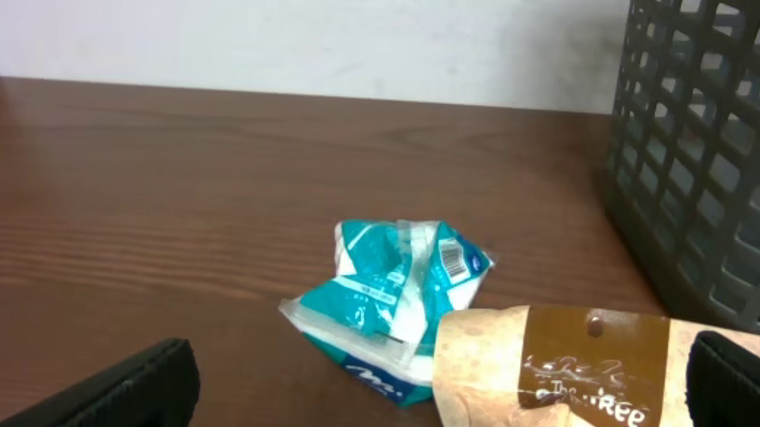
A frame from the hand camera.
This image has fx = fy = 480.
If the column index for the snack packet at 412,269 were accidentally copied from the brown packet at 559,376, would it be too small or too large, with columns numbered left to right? too large
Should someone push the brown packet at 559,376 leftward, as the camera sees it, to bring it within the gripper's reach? yes
